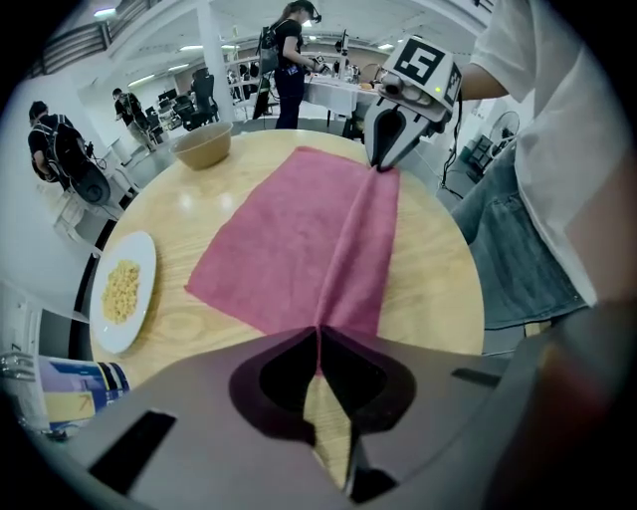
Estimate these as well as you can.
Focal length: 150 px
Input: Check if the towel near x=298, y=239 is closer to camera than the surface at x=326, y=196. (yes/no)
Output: Yes.
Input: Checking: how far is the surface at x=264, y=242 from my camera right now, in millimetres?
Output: About 147mm.
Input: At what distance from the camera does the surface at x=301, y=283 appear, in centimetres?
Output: About 13.1cm.
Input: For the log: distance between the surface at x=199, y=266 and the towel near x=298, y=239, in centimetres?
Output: About 10.6cm.
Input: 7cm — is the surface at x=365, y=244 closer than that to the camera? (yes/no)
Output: No.
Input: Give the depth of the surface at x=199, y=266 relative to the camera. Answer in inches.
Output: About 5.1in.
